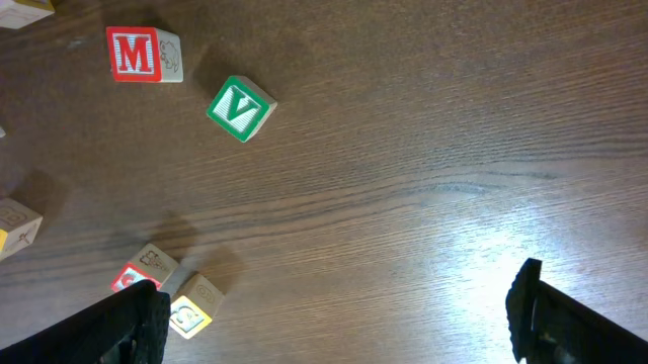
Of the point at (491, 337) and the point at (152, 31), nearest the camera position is the point at (152, 31).
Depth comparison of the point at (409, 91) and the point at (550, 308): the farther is the point at (409, 91).
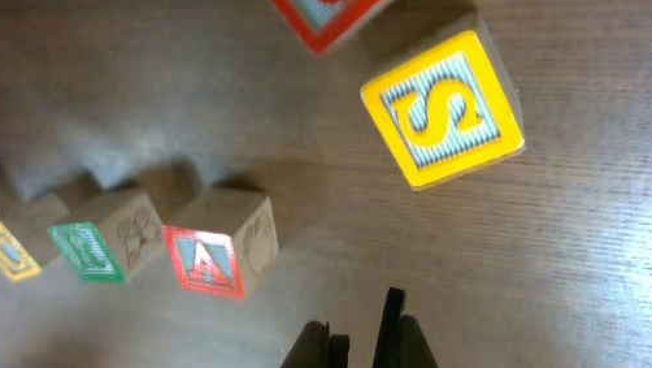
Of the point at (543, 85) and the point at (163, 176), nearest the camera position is the point at (543, 85).
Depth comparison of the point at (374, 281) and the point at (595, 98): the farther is the point at (374, 281).
